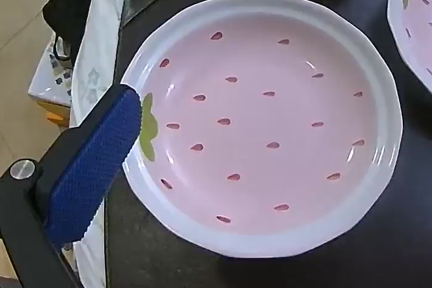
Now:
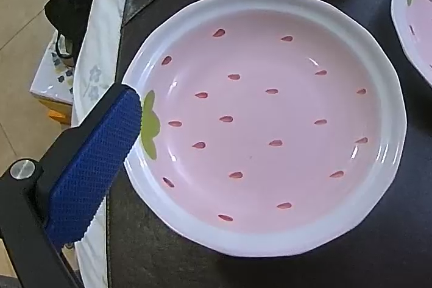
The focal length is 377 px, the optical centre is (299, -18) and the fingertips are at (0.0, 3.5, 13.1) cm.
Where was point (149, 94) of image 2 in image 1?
[147, 96]
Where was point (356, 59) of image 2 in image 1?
[353, 62]
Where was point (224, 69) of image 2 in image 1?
[222, 72]
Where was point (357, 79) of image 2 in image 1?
[354, 82]
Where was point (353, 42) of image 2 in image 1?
[349, 46]
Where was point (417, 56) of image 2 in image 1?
[413, 59]
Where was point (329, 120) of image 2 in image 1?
[326, 123]
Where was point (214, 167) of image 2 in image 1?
[212, 169]
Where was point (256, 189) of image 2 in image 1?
[253, 191]
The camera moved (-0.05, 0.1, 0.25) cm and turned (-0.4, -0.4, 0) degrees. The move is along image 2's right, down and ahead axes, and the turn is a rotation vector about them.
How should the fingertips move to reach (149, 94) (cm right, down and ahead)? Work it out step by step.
Same point in image 1: (147, 96)
Lens distortion: too large to triangulate
Depth by eye ≈ 24.8 cm
Right of the camera ≈ -10.8 cm
Down from the camera ≈ 8.1 cm
Offset = (right, down, depth) − fingertips = (-10.8, 8.1, 24.8) − (0.0, 3.5, 13.1) = (-10.8, 4.6, 11.7) cm
Between the fingers? no
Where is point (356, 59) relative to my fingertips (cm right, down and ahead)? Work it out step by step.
Same point in image 1: (353, 62)
Lens distortion: small
With the camera's turn undone = (353, 62) rotated by (0.4, 0.4, 0) degrees = (356, 59)
Parallax in x = 356 − 356 = 0 px, too small to triangulate
Depth by eye ≈ 27.3 cm
Right of the camera ≈ 4.3 cm
Down from the camera ≈ 5.7 cm
Offset = (right, down, depth) − fingertips = (4.3, 5.7, 27.3) − (0.0, 3.5, 13.1) = (4.3, 2.2, 14.2) cm
Between the fingers? no
